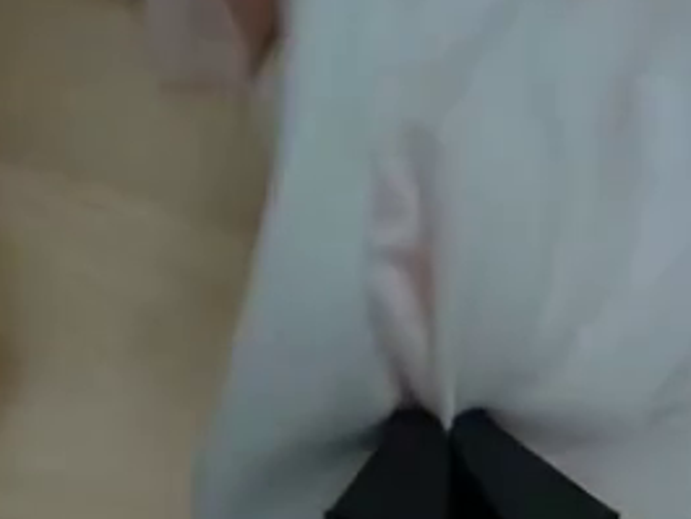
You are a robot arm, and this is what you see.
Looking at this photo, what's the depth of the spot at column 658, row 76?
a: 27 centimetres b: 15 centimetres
b
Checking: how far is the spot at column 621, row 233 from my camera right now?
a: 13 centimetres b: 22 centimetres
a
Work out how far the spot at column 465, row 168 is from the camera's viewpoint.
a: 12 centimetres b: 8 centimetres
a
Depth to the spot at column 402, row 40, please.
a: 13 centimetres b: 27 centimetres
a
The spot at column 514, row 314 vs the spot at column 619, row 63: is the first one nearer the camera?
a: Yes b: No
a
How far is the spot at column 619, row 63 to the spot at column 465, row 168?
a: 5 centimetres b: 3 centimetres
a
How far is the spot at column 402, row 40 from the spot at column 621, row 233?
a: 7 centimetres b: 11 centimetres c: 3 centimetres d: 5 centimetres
d
